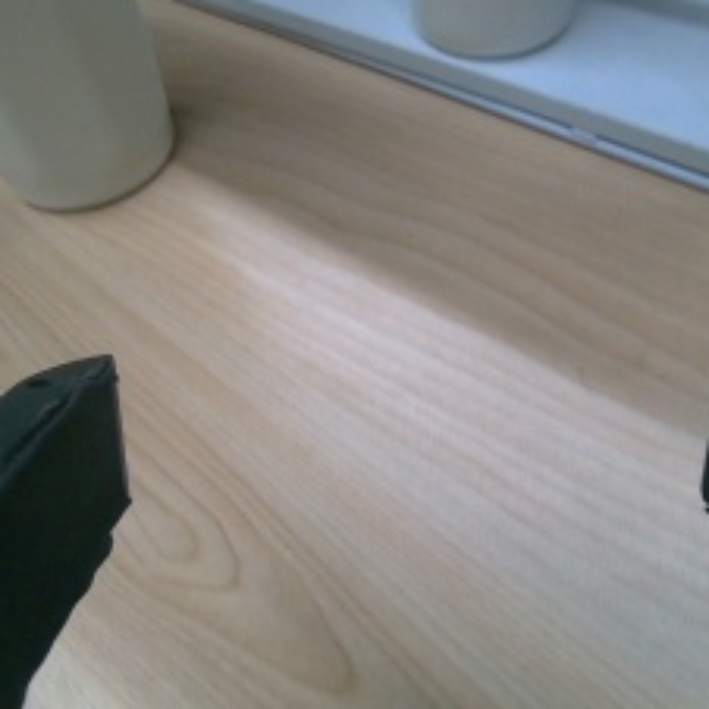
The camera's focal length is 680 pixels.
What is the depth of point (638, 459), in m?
0.179
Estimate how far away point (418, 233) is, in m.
0.235
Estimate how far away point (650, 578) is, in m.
0.160
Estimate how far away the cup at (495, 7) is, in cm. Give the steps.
Real size ≈ 5.9 cm
Opposite edges: (415, 7), (572, 7)
Size in the image = 572 - 415 = 157 px
Distance = focal length × real size / size in the image = 680 × 5.9 / 157 = 25.6 cm
